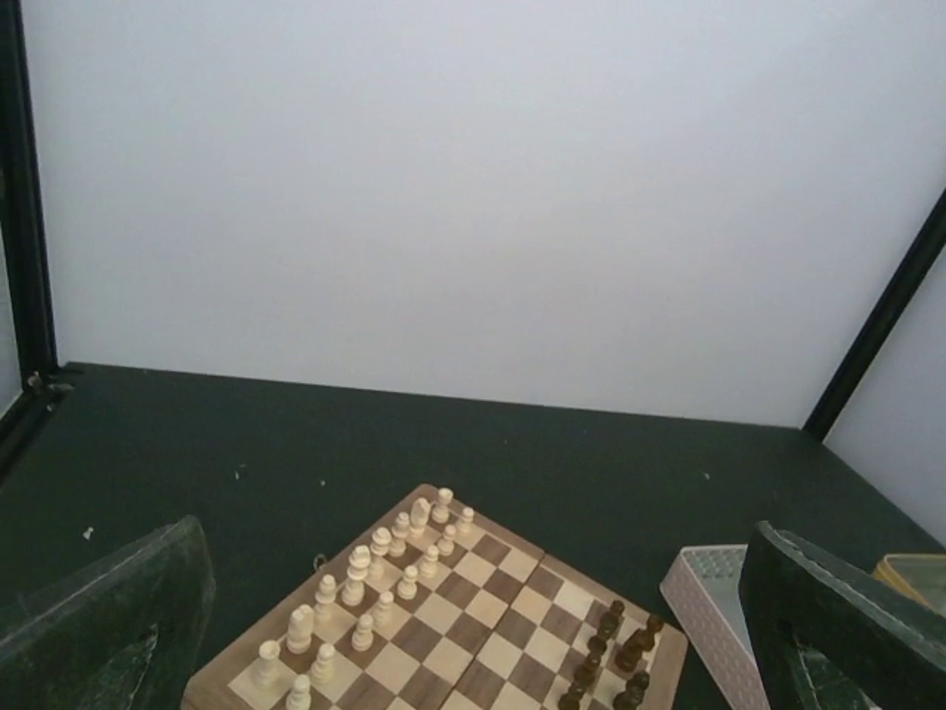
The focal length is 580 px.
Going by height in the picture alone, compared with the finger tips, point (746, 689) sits lower.
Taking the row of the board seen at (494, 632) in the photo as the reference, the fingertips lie above it.
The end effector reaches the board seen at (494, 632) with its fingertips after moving 1.2 cm to the right, 32.7 cm down and 25.2 cm forward.
